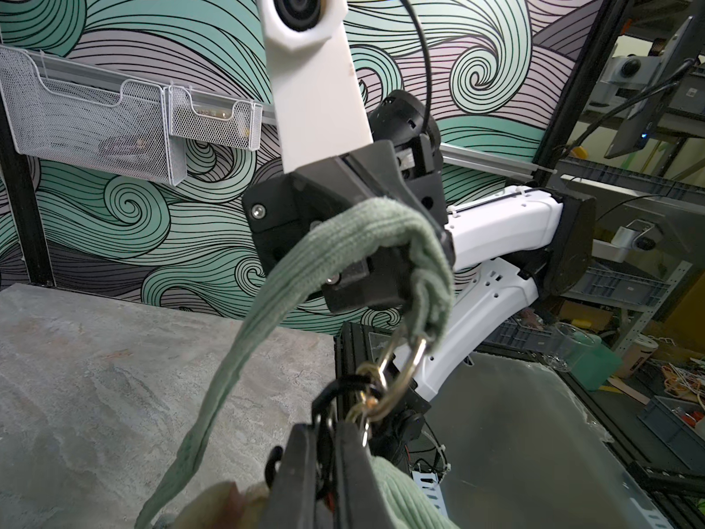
Q1. Is the point at 476,250 set back farther from the camera than the point at 216,197?
A1. No.

Q2. Tell me if the point at 121,33 is nearer to the camera than 32 inches.
A2. Yes.

Q3. Which one's further back, the point at 412,337 or the point at 97,182?
A3. That would be the point at 97,182.

Q4. Given the point at 532,41 and the point at 598,438, return the one closer to the camera.
A4. The point at 532,41 is closer to the camera.

